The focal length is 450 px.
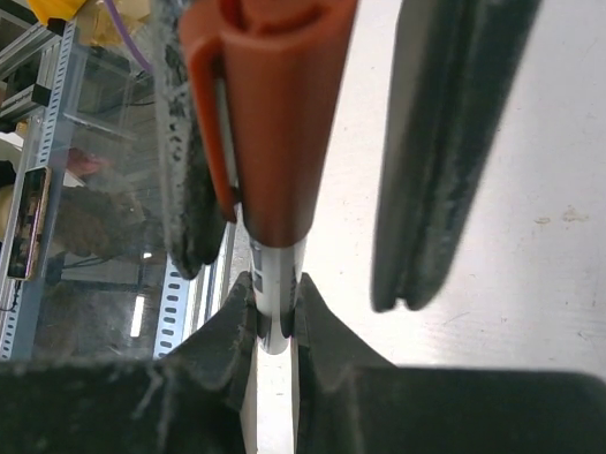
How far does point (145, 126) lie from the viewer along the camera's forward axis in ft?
1.704

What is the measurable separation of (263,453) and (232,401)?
11.13 inches

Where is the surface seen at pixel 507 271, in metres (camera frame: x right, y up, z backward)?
(0.108, -0.024, -0.241)

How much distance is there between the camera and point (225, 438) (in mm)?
56

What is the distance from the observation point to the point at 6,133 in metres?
0.827

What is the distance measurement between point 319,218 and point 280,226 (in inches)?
9.83

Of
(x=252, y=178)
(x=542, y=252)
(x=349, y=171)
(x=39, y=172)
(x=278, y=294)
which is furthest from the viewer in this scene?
(x=39, y=172)

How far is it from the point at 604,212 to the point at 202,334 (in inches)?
8.31

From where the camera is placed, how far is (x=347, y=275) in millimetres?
298

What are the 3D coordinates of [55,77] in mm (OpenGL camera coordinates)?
(-396, 239, -698)

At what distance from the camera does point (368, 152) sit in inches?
12.10

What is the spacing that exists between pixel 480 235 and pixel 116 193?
16.78 inches

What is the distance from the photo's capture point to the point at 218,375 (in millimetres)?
70

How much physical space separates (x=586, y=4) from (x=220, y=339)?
0.267 m

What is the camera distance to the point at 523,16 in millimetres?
47

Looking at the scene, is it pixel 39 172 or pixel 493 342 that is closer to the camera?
pixel 493 342

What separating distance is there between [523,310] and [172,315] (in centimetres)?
28.9

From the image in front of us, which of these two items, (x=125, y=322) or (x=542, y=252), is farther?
(x=125, y=322)

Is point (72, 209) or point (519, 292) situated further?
point (72, 209)

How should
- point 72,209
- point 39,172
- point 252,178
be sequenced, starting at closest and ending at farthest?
point 252,178 → point 72,209 → point 39,172

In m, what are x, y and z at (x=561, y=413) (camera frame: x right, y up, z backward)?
(0.019, -0.014, -0.033)

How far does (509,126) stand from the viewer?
0.255m

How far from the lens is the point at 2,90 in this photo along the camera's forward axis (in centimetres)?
86.2
